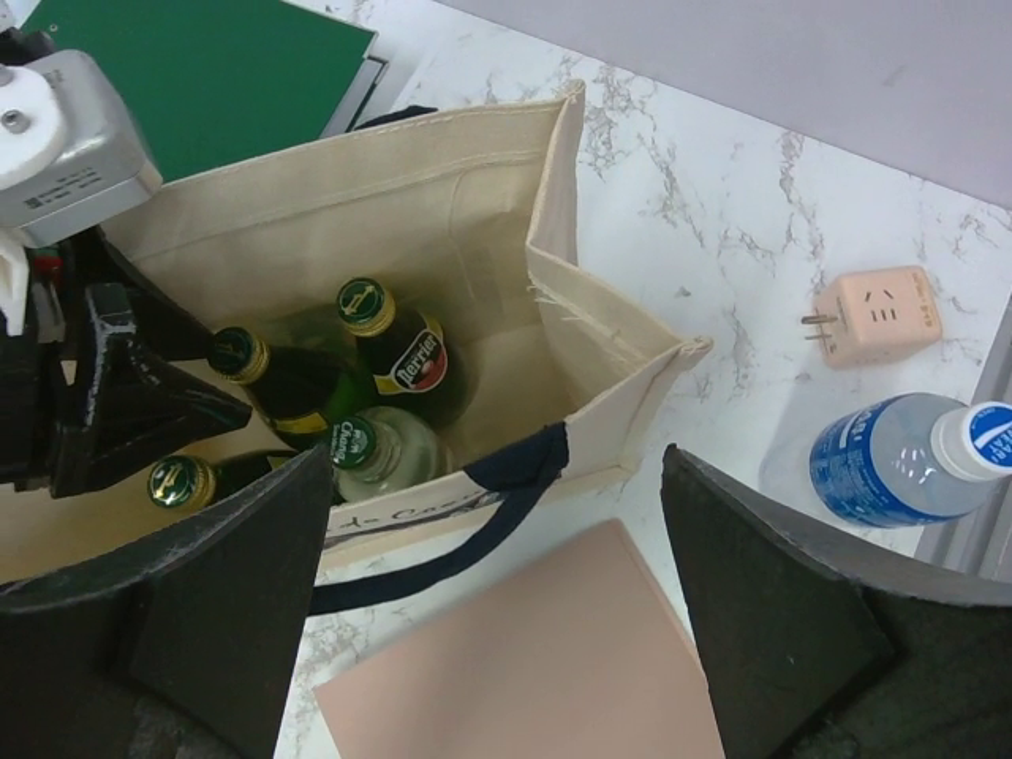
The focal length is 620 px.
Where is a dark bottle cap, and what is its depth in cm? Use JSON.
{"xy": [367, 309], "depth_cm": 30.4}
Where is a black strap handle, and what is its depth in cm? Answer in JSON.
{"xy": [528, 465], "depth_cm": 20.5}
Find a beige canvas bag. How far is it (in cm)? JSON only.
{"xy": [451, 206], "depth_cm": 28.8}
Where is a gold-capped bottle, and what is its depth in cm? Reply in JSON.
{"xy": [416, 367], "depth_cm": 36.1}
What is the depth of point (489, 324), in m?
0.44
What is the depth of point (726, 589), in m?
0.11
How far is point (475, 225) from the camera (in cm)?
30.2
